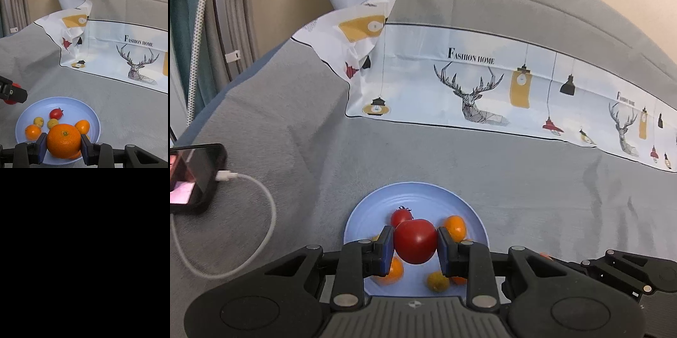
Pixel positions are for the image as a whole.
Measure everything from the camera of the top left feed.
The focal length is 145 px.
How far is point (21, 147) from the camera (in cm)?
9.0
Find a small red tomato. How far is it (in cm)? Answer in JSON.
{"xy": [56, 114], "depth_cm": 35.2}
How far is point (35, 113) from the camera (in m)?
0.373
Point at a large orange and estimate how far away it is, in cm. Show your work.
Location: (64, 140)
Opposite edges: (46, 141), (80, 141)
Span in the image = 80 − 46 = 34 px
Physical span ≈ 3.0 cm
Distance = focal length × physical span ÷ span in the image = 145 × 3.0 ÷ 34 = 12.8 cm
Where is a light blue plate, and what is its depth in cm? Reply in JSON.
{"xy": [81, 106], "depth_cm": 37.5}
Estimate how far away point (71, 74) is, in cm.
53.4
